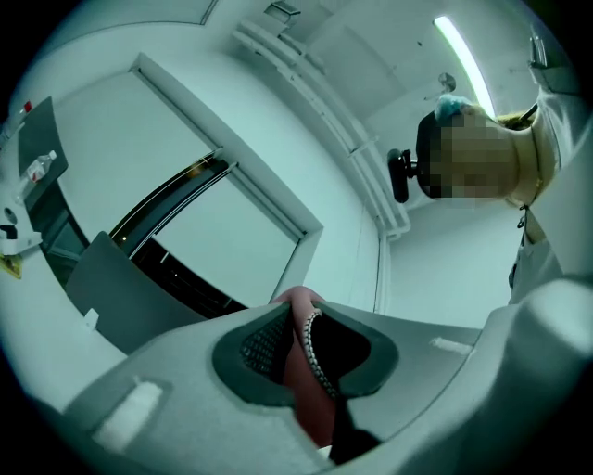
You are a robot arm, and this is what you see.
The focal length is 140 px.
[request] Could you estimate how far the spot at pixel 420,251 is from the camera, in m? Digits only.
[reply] 1.51
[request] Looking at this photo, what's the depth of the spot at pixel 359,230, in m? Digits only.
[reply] 1.41
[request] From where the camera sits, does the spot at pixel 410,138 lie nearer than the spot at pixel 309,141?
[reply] No.
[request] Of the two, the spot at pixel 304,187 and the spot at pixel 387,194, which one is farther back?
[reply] spot at pixel 387,194
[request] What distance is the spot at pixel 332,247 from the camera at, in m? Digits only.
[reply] 0.97
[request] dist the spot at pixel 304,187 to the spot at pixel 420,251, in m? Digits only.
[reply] 1.79
